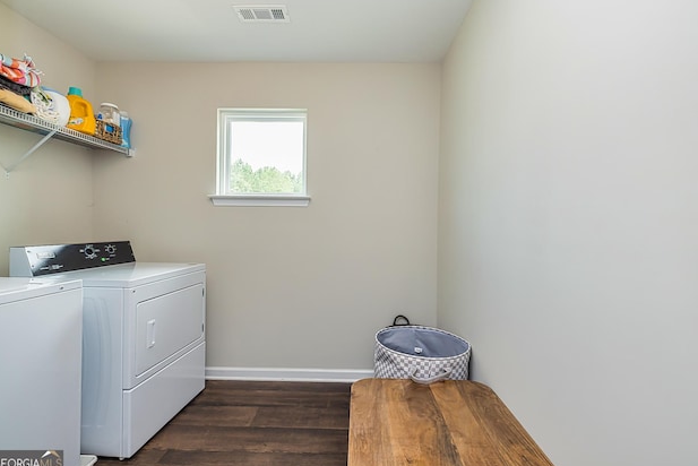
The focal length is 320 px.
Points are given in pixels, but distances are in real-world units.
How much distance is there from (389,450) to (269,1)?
2.15 m

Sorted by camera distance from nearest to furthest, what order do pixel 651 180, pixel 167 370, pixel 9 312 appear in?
pixel 651 180, pixel 9 312, pixel 167 370

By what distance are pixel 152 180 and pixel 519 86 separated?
2.45m

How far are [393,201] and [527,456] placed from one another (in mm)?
1679

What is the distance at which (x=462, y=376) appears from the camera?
1.62 meters

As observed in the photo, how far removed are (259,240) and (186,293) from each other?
24.1 inches

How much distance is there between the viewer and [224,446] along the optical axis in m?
1.68

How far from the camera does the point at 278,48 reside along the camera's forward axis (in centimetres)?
219

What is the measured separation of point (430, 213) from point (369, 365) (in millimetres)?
1226

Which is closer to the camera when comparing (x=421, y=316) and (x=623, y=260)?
(x=623, y=260)

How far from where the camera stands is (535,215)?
1.07 m

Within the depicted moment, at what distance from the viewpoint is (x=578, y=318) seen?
85cm

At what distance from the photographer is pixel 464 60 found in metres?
1.82

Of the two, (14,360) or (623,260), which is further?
(14,360)

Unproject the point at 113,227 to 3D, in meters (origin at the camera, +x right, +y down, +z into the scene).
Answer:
(-1.77, -0.04, 2.44)

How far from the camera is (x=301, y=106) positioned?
2.38m

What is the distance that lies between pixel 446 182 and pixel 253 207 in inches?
55.0

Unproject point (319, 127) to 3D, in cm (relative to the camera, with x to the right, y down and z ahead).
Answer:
(-22, -78, 237)

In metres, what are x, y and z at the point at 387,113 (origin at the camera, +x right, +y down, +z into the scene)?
(0.29, -0.88, 2.36)

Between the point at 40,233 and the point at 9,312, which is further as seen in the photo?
the point at 40,233

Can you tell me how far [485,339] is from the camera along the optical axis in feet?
4.92

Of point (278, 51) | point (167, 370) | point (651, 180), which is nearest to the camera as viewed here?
point (651, 180)

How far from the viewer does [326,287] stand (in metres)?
2.40
